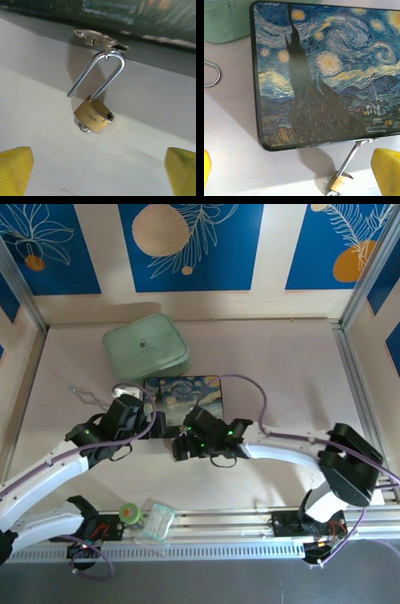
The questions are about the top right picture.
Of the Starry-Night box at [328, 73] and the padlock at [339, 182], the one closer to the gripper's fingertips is the Starry-Night box.
